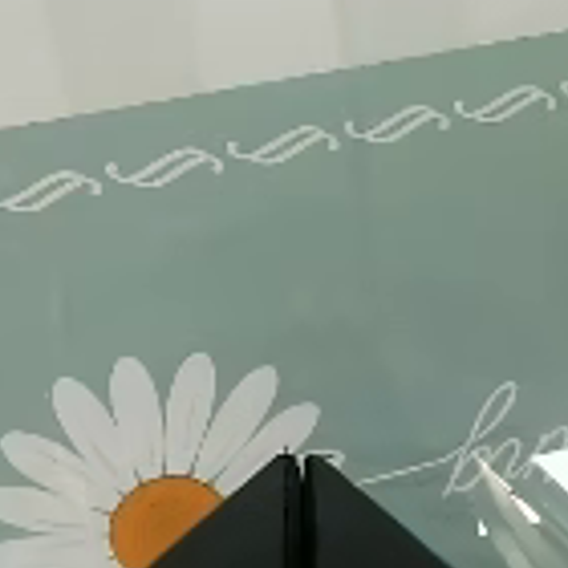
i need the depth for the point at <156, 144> Its depth is about 28 cm.
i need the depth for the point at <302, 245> Its depth is about 29 cm.
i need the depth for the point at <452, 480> Its depth is about 33 cm.
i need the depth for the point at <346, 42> Its depth is about 28 cm.
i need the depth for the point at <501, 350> Its depth is about 32 cm.
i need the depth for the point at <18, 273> Its depth is about 28 cm.
